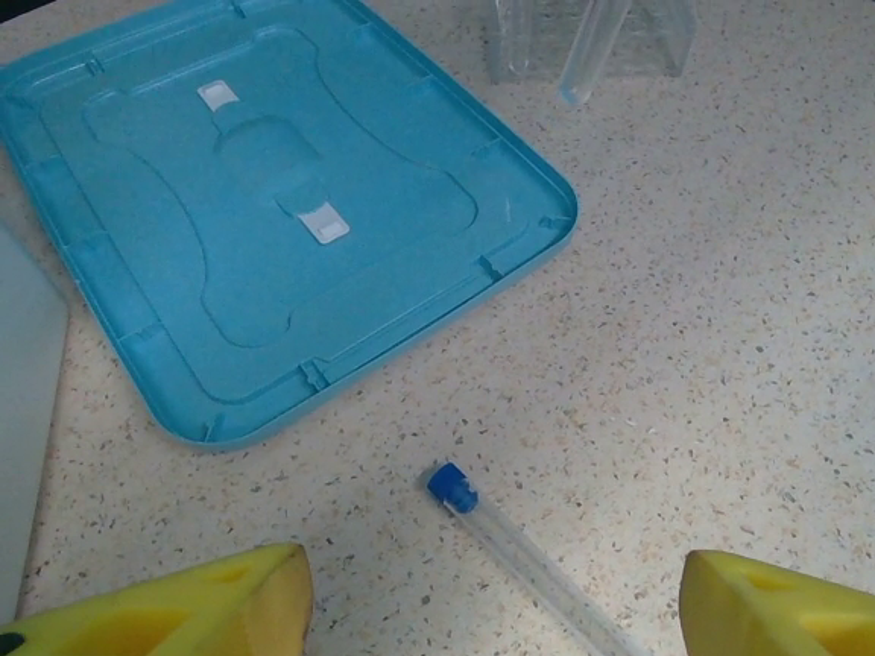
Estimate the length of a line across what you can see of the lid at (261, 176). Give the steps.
Actual size ≈ 25.3 cm
Opposite edges: (76, 284), (444, 72)
Size in the image = √((444 − 76)² + (284 − 72)²) = 425 px
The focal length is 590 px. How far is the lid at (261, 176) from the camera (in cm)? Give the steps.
Depth = focal length × actual size ÷ size in the image = 590 × 25.3 ÷ 425 = 35.1 cm
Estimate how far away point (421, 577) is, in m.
0.245
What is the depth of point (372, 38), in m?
0.414
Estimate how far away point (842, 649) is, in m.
0.070
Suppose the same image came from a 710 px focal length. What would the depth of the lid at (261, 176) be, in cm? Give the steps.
Depth = focal length × actual size ÷ size in the image = 710 × 25.3 ÷ 425 = 42.3 cm
